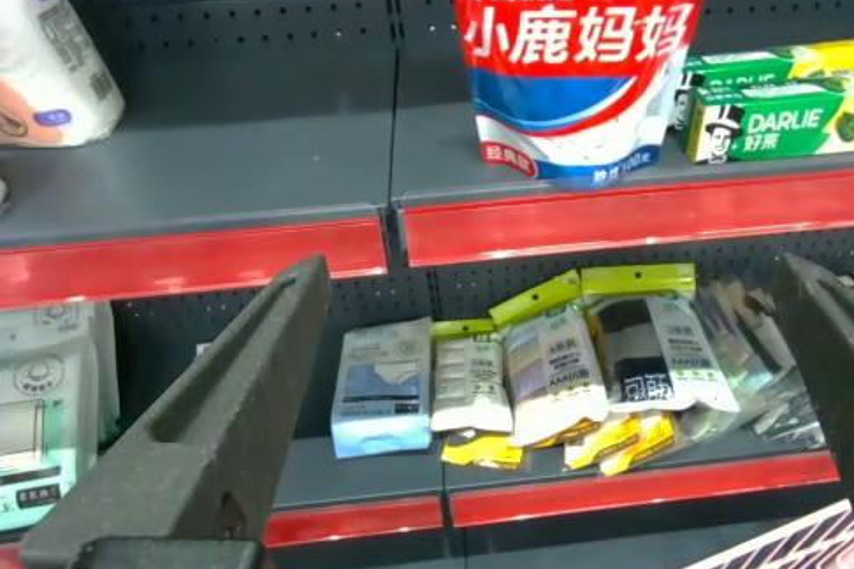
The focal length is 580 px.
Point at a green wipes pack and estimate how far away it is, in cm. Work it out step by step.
Location: (20, 373)
Endpoints: (21, 331), (21, 525)
Size in the image = 525 − 331 = 194 px
True size ≈ 22.8 cm
Distance from the camera = focal length × true size ÷ size in the image = 580 × 22.8 ÷ 194 = 68.2 cm
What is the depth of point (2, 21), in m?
0.388
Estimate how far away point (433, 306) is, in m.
0.816
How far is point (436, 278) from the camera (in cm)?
79.1
